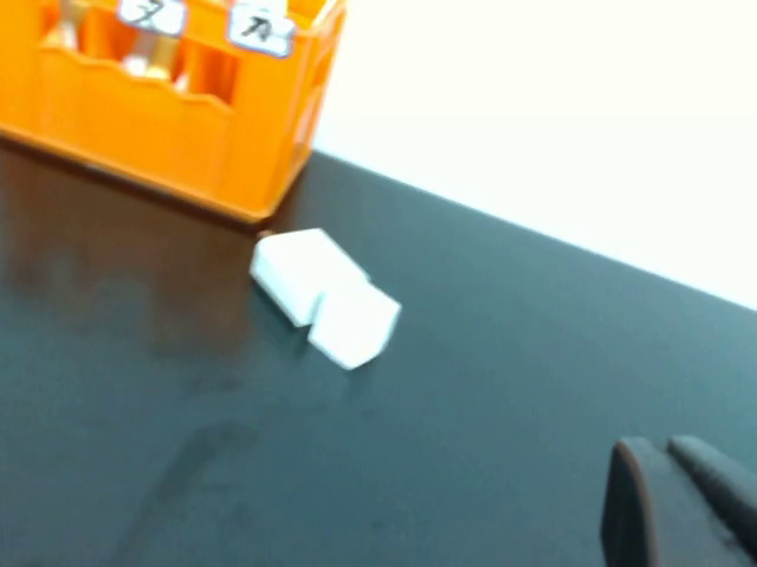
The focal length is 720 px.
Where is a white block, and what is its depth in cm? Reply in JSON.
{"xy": [356, 318], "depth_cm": 39.2}
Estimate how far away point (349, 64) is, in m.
0.58
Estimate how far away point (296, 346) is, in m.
0.40
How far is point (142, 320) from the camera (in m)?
0.38
